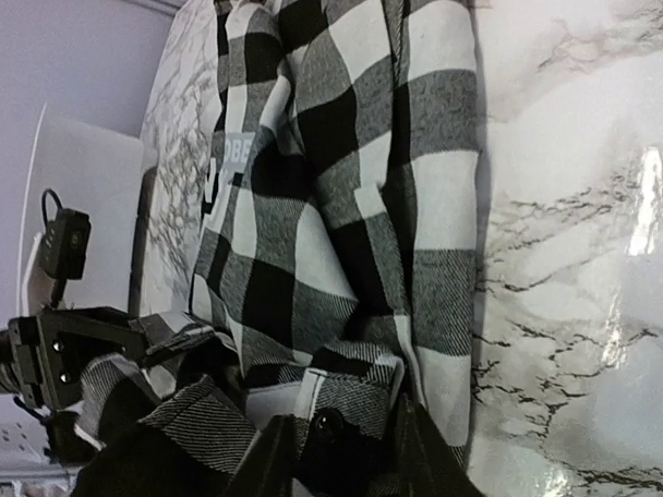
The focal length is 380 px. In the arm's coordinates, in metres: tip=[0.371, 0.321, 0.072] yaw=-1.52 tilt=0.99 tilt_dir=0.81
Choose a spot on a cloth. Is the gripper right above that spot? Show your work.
Cloth: at (333, 294)
Where the gripper would land: (428, 401)
Gap right in the picture ≈ -0.037 m
Gap up in the picture ≈ 0.041 m
Picture right, in the arm's axes = (cos(yaw), sin(yaw)) = (cos(-1.52), sin(-1.52)) = (0.051, -0.999)
Picture up, in the arm's axes = (-sin(yaw), cos(yaw)) = (0.999, 0.051)
Move = gap right · picture right + gap up · picture up = -0.037 · (0.051, -0.999) + 0.041 · (0.999, 0.051) = (0.039, 0.039) m
Goal = tip + move = (0.371, 0.321) + (0.039, 0.039) = (0.410, 0.360) m
Distance to move = √(0.039² + 0.039²) = 0.055 m
Lined up (within 0.02 m)? 0.055 ≥ 0.02, so no
